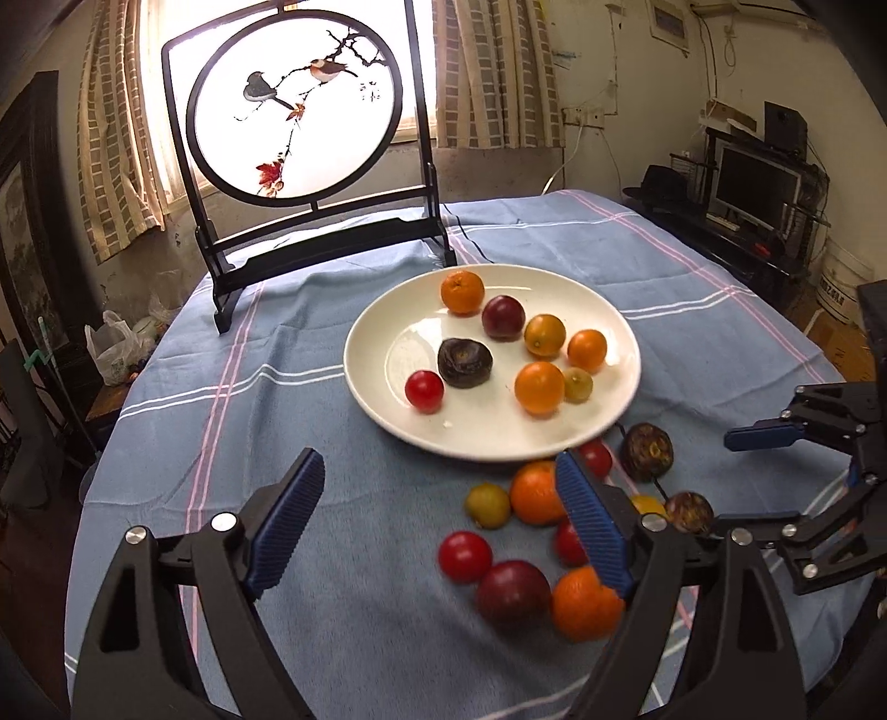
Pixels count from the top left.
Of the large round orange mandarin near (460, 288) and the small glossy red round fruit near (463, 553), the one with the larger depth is the large round orange mandarin.
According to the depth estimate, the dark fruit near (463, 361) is 271 millimetres from the camera.
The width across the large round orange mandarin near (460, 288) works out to 46 millimetres.
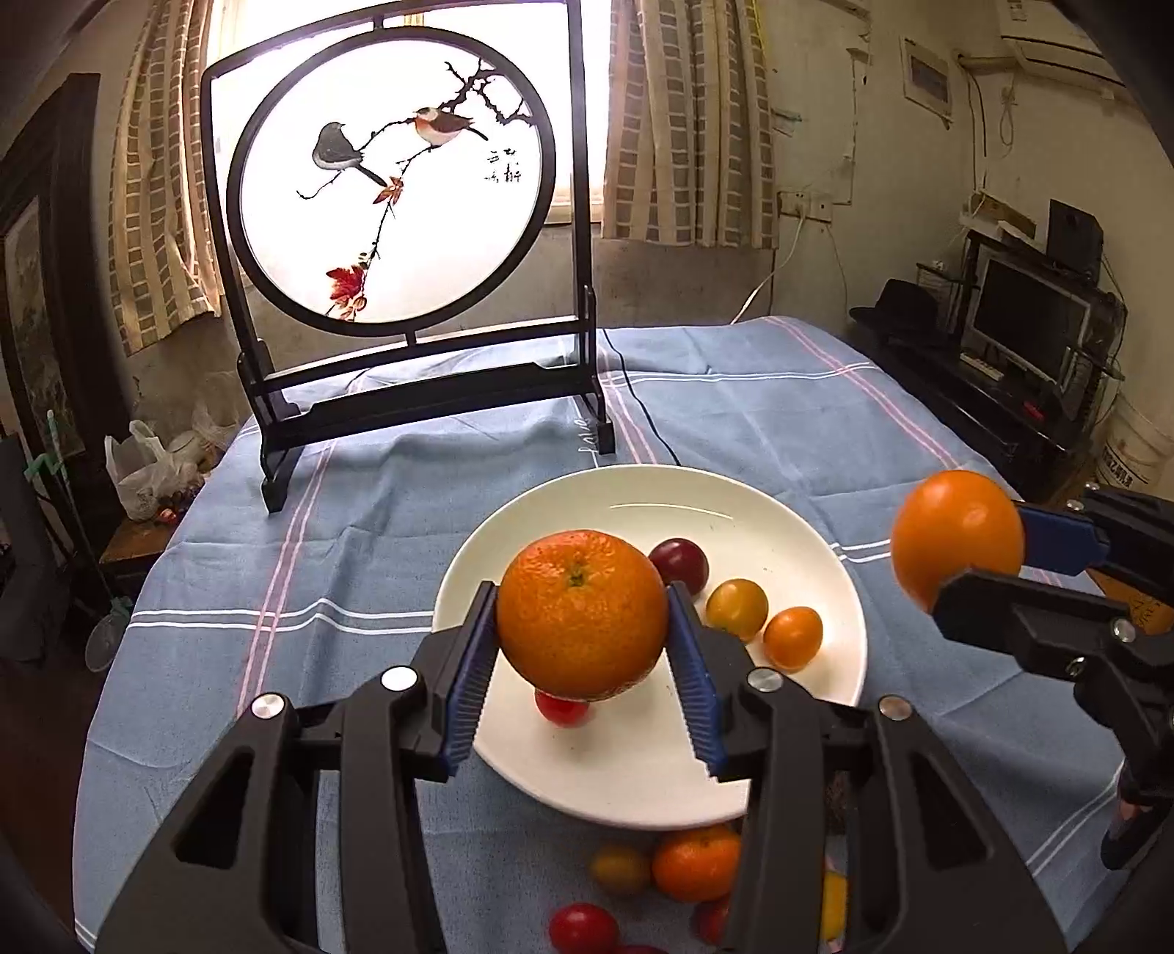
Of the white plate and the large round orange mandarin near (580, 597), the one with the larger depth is the white plate.
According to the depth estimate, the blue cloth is 282 millimetres from the camera.
